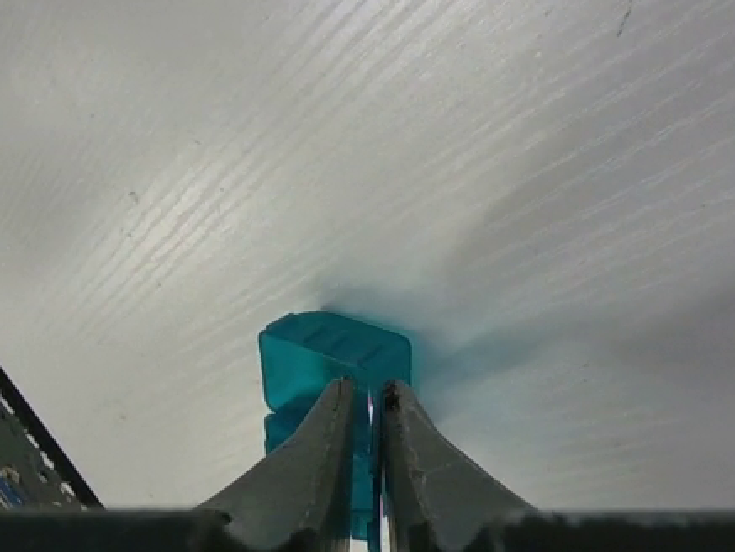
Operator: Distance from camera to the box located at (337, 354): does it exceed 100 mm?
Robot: Yes
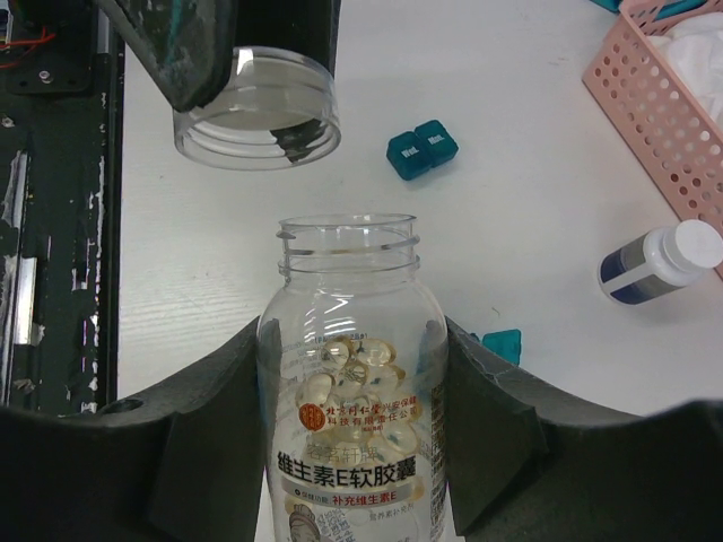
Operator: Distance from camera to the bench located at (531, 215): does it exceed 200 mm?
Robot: Yes
